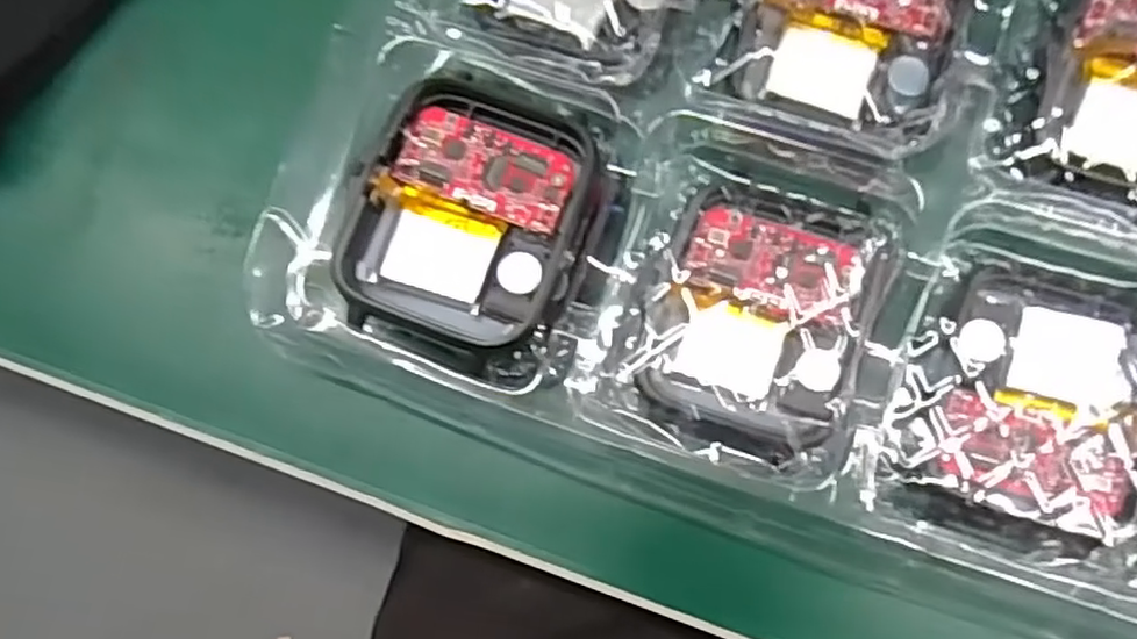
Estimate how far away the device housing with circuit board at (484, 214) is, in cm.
13.4
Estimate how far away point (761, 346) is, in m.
0.132
